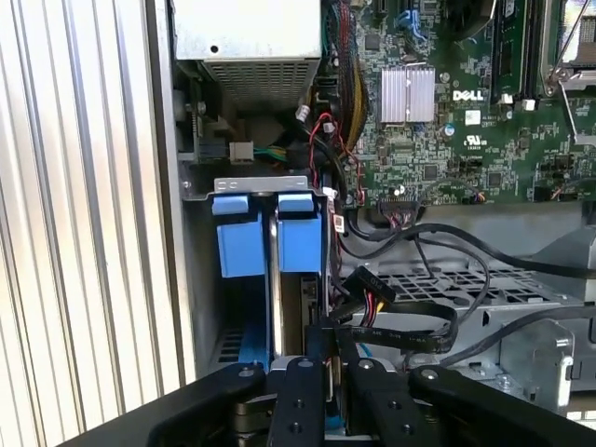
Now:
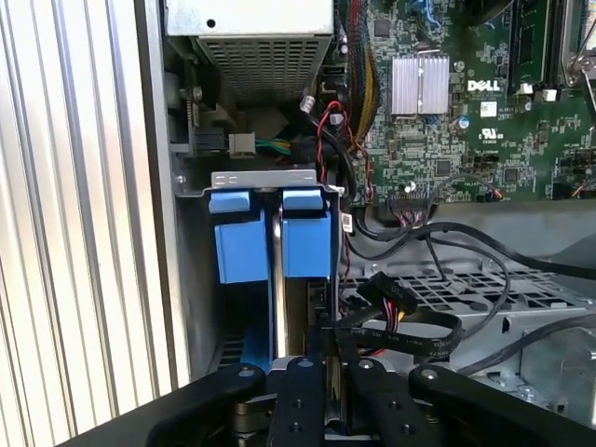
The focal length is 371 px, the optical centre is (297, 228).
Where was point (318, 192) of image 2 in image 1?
[309, 196]
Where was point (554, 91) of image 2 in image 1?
[533, 101]
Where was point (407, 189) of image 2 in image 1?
[396, 192]
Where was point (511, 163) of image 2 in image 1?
[495, 168]
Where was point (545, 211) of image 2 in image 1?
[527, 213]
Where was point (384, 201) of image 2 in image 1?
[375, 204]
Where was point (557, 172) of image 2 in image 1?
[538, 176]
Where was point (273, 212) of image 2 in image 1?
[269, 214]
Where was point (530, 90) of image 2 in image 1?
[510, 100]
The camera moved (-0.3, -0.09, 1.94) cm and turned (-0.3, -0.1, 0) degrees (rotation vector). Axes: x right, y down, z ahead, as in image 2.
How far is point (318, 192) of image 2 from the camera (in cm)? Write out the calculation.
In image 1: (309, 196)
Lens distortion: small
With the camera's turn undone = (309, 196) rotated by (0.3, 0.1, 0) degrees = (310, 194)
Disparity in x = 310 - 318 = -8 px, too small to triangulate
Depth ≈ 15.7 cm
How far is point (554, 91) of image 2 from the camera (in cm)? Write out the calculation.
In image 1: (533, 101)
Lens distortion: small
With the camera's turn undone = (533, 101) rotated by (0.3, 0.1, 0) degrees = (534, 99)
Disparity in x = 534 - 554 = -20 px
Pixels from centre = 534 - 297 = 237 px
Depth = (focal length × move right - pixels from centre × move ahead) / disparity = (371 × (-0.3) - 237 × 1.94) / (-20) = (-111.3 - 459.78) / (-20) = -571.08 / (-20) = 28.6 cm
